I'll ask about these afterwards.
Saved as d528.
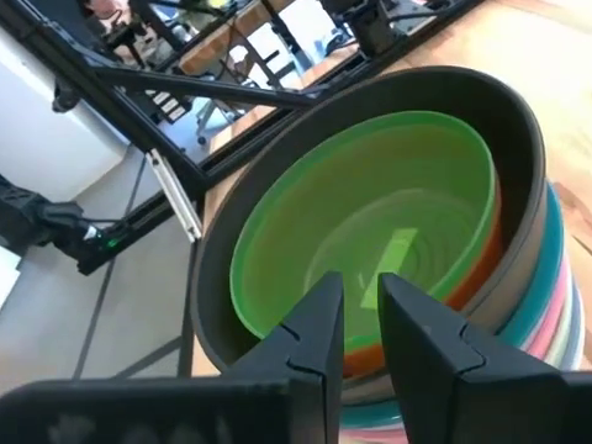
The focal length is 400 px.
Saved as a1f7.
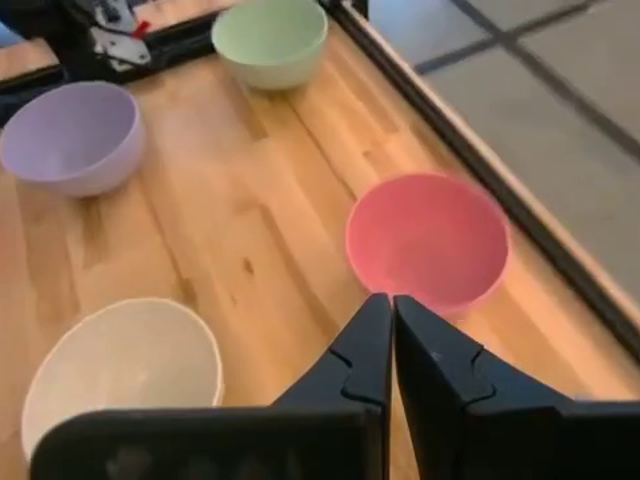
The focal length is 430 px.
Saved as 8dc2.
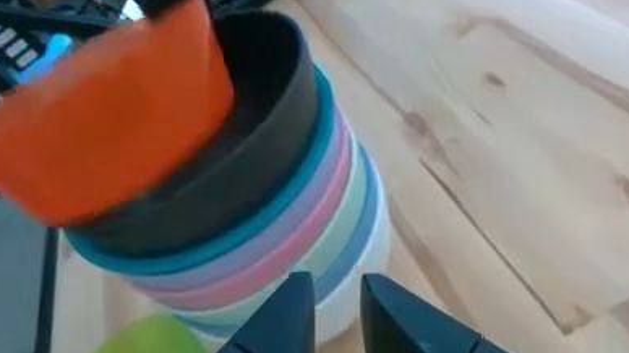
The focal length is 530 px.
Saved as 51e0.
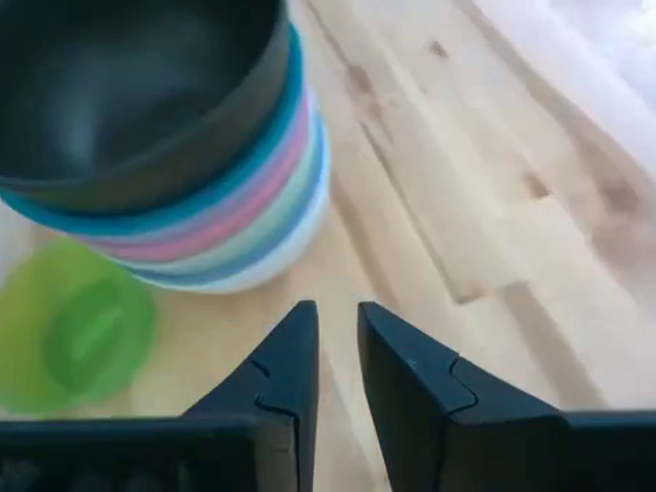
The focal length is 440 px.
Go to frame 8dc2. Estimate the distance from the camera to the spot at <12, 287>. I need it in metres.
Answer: 2.199
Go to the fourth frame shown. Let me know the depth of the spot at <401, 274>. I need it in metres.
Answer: 0.297
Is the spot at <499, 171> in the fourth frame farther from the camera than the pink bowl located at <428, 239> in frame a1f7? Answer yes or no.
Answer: no
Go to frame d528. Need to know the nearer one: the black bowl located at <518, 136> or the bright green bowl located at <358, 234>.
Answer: black bowl
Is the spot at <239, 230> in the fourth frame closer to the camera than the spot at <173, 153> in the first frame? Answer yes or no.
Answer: yes
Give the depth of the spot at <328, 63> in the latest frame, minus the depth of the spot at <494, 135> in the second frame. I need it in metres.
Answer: -1.276
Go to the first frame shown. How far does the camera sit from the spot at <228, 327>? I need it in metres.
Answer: 0.168
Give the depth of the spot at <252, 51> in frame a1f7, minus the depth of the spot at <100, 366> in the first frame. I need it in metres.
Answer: -1.566
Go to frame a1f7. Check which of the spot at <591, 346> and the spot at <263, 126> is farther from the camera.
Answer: spot at <263, 126>
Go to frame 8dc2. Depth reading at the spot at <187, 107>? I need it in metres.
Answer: 0.209
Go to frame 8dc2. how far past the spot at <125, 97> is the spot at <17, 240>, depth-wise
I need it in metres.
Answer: 2.254
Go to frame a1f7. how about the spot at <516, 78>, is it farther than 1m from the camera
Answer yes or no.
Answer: yes
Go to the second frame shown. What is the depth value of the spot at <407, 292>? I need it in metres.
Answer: 0.436
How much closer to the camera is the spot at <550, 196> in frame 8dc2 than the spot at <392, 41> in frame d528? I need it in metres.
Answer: 0.238
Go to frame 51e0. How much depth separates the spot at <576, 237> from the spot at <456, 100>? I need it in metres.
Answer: 0.059
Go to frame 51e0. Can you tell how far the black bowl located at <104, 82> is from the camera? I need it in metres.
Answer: 0.230
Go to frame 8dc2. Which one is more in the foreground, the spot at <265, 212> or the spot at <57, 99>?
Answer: spot at <57, 99>
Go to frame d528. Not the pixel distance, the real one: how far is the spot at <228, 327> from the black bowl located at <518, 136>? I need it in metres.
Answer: 0.133
